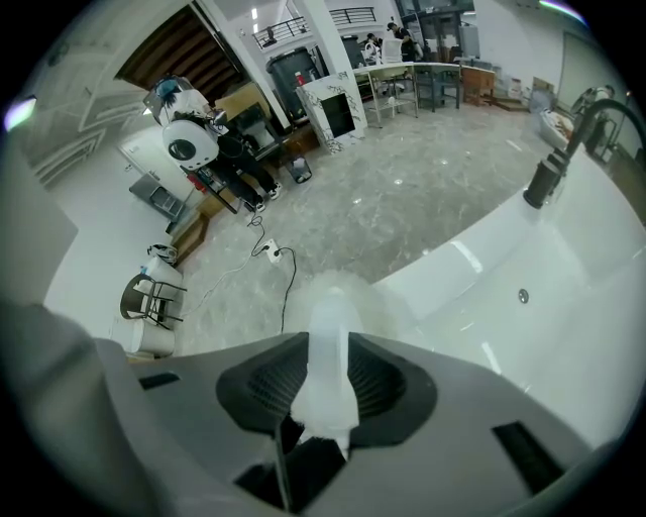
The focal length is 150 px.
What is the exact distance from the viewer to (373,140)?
142.9 centimetres

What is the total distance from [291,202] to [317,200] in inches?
11.28

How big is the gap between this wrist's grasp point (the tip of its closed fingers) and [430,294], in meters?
0.15

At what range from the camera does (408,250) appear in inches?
30.50

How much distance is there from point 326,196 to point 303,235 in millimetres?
413

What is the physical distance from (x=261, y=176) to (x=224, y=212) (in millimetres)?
1061

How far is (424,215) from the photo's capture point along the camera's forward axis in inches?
32.62

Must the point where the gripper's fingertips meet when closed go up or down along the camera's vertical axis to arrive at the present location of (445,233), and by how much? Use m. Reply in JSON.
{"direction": "up", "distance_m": 0.203}

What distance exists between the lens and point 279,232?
1.22 meters

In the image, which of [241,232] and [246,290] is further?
[241,232]

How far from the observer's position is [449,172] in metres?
0.90

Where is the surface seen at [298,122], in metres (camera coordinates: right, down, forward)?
(-0.401, -1.892, 1.657)

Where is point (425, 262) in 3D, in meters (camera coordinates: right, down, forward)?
(0.137, 0.002, 0.192)

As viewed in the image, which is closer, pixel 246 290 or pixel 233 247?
pixel 246 290

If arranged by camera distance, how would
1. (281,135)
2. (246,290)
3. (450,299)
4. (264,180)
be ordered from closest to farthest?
(450,299)
(246,290)
(264,180)
(281,135)

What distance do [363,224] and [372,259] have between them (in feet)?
0.84

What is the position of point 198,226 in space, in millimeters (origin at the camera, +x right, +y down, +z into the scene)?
(-1958, -510, 1881)

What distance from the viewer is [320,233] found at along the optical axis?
1.05m

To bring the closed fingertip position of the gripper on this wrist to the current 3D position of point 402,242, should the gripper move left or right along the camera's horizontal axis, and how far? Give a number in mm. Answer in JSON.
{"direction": "right", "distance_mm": 428}

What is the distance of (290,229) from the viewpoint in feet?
3.89

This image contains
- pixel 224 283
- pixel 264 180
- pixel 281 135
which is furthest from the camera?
pixel 281 135

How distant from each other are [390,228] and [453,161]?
944mm

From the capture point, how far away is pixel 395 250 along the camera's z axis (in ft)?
2.64

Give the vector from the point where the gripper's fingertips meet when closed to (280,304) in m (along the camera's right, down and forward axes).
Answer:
(-0.288, 0.222, 0.800)

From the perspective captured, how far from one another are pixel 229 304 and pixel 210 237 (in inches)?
48.46

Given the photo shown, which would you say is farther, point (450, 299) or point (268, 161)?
point (268, 161)

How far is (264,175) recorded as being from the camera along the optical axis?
132.1 centimetres
